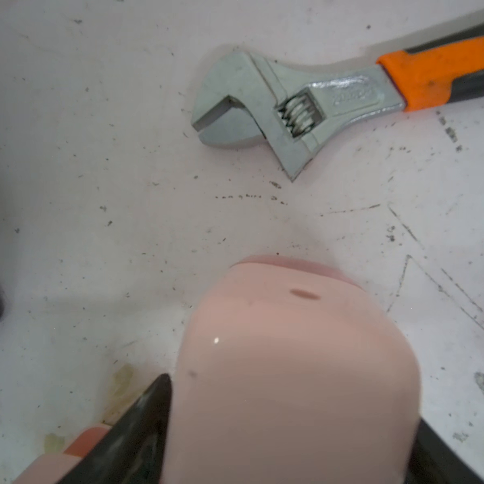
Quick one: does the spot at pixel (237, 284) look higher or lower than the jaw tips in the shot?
higher
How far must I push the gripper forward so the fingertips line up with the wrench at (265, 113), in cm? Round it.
6
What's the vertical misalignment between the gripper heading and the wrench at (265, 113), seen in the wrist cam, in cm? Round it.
up: 8
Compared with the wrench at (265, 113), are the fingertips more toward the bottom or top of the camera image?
bottom
